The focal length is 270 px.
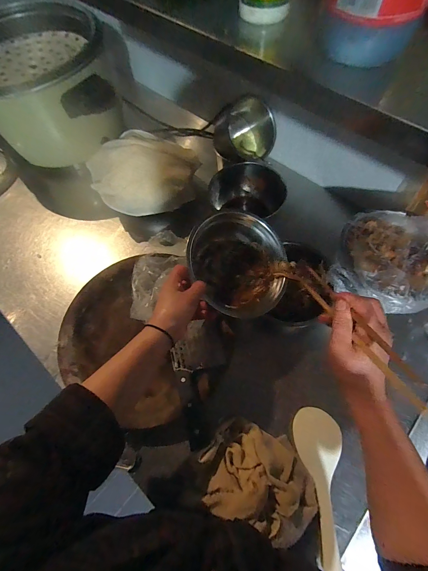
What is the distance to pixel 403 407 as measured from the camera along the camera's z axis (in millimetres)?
532

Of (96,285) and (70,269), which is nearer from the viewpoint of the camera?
(96,285)

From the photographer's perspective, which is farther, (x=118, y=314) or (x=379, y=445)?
(x=118, y=314)

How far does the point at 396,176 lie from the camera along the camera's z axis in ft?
1.937

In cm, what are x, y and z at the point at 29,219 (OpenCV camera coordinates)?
(-52.8, -18.8, 77.4)

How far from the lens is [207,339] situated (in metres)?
0.508

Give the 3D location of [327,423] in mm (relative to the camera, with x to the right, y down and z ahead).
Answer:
(204, 247, 484)

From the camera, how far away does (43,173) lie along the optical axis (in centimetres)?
87.5

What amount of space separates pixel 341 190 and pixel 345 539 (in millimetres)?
731

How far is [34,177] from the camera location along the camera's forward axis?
878mm

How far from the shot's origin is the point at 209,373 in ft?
1.615

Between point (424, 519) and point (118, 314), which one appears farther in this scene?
point (118, 314)

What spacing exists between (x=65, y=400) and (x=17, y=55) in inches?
40.83

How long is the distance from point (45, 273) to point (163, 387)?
16.95 inches

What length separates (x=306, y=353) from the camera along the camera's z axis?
558 mm

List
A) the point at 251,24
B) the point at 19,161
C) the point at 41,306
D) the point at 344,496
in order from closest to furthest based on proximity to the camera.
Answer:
the point at 251,24
the point at 344,496
the point at 41,306
the point at 19,161

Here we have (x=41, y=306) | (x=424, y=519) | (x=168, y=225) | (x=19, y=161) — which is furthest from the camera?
(x=19, y=161)

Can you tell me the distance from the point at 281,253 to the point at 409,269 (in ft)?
0.699

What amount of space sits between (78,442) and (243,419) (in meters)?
0.277

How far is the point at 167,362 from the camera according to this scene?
19.61 inches

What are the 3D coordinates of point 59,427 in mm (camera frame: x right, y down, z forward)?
(-171, 158, 299)

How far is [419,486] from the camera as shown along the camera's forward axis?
0.920 feet

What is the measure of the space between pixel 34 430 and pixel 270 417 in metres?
0.379
